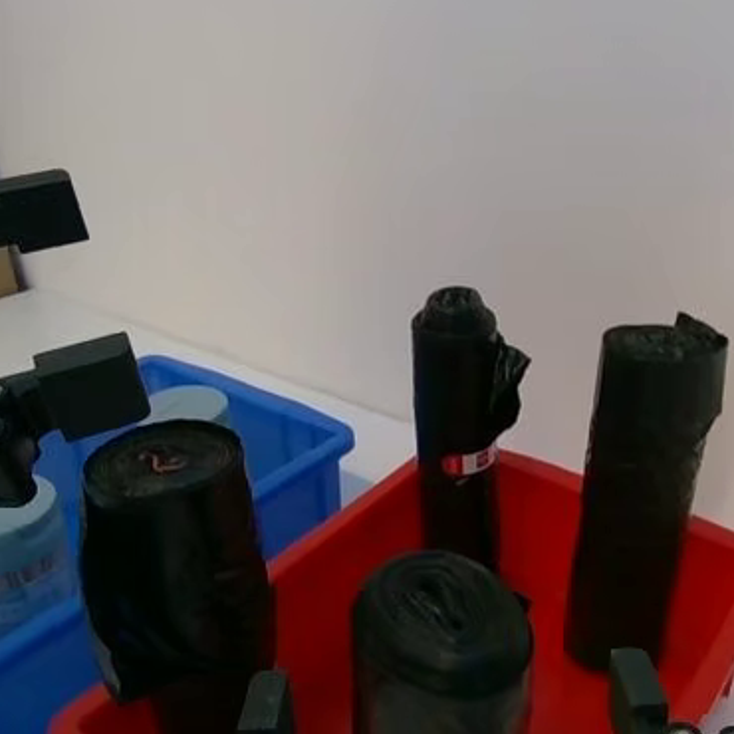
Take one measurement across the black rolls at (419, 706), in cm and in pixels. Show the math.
True span: about 4.0 cm
Edge pixels: (354, 702), (528, 713)
Apparent span = sqrt((528 - 354)^2 + (713 - 702)^2) = 174 px
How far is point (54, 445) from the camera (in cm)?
45.3
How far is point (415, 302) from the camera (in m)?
0.524
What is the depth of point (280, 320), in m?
0.611
